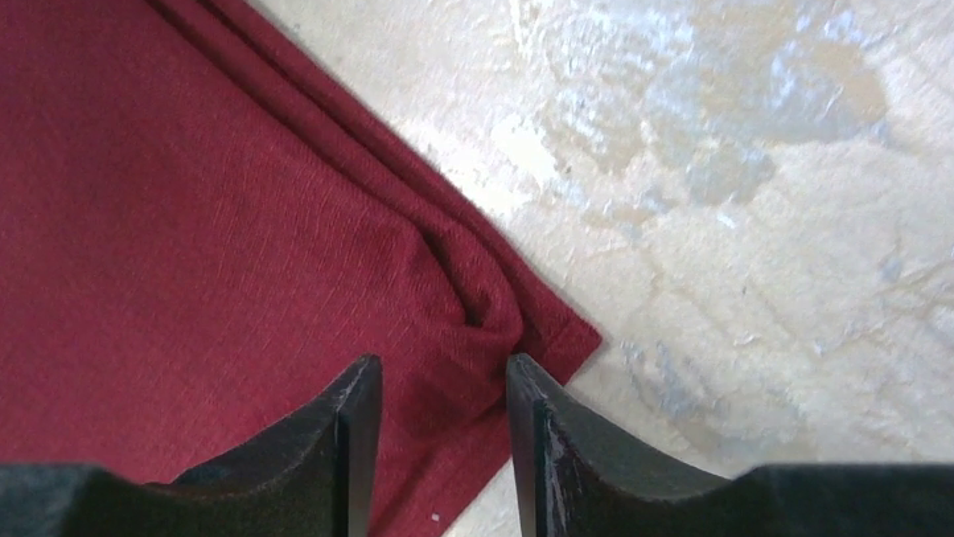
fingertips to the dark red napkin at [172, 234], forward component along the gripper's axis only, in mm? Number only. 61
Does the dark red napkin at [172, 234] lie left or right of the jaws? left
